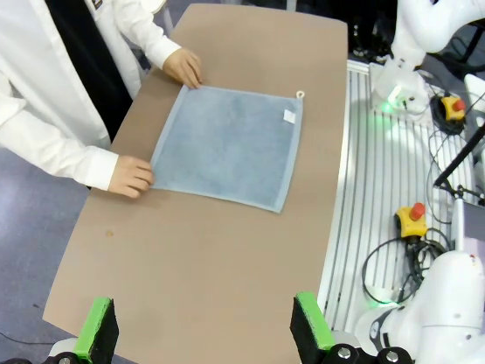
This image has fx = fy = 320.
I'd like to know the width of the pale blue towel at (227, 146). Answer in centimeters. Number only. 35.2
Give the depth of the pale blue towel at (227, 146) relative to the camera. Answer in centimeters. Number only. 78.3
